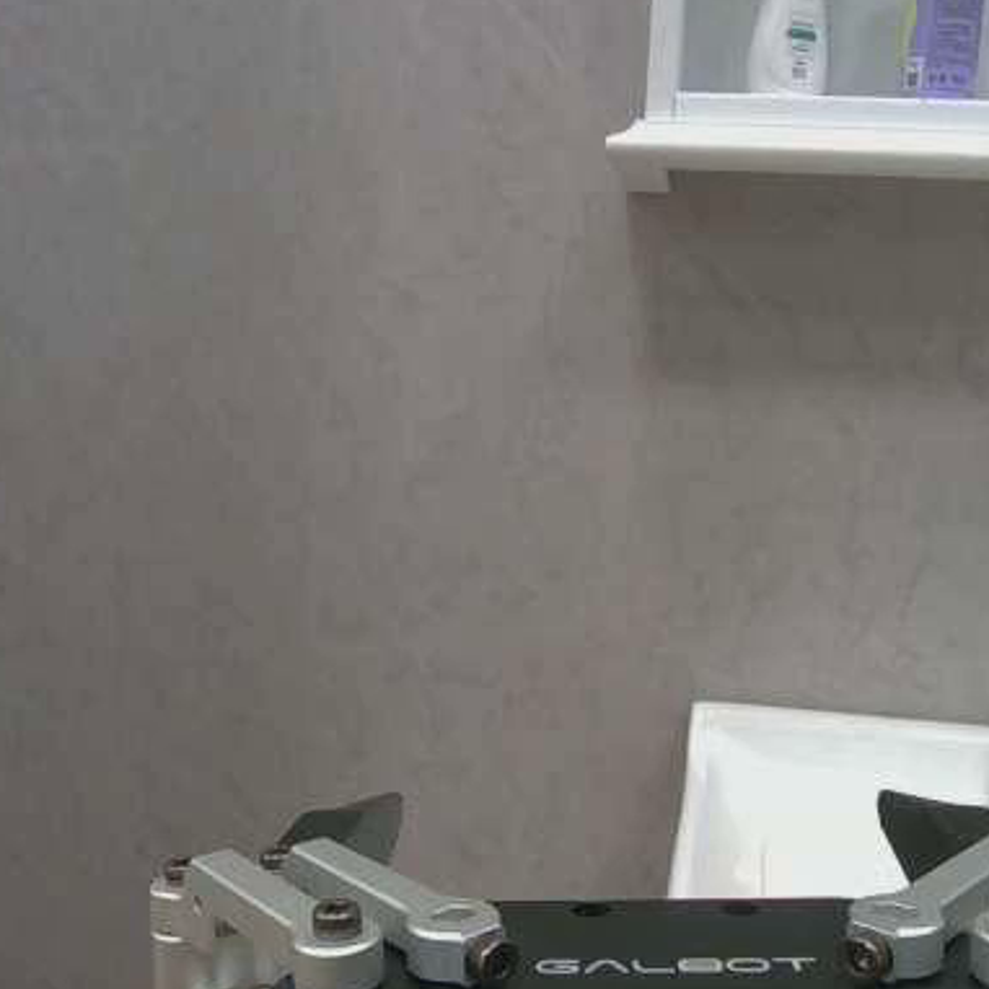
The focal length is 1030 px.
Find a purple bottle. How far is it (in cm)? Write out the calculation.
Position in the image: (938, 73)
Opposite edges: (910, 17), (982, 22)
Span in pixels = √((982 - 910)² + (22 - 17)²) = 72 px
Physical span ≈ 4.1 cm
Distance from the camera = focal length · physical span / span in pixels = 1030 · 4.1 / 72 = 58.7 cm
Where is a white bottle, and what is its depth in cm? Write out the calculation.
Position in the image: (788, 40)
Opposite edges: (759, 18), (827, 18)
Span in pixels = 827 - 759 = 68 px
Physical span ≈ 4.0 cm
Distance from the camera = focal length · physical span / span in pixels = 1030 · 4.0 / 68 = 60.6 cm
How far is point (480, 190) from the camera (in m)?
0.713
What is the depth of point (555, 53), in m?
0.687
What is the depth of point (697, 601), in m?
0.755
